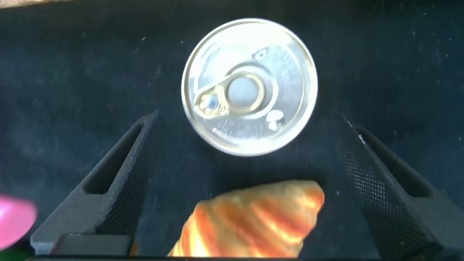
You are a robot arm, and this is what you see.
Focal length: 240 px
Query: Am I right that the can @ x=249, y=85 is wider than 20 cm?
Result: No.
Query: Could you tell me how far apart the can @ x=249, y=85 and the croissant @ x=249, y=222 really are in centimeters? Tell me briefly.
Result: I get 8.4 cm.
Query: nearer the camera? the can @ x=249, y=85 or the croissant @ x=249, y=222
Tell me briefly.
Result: Pretty sure it's the can.
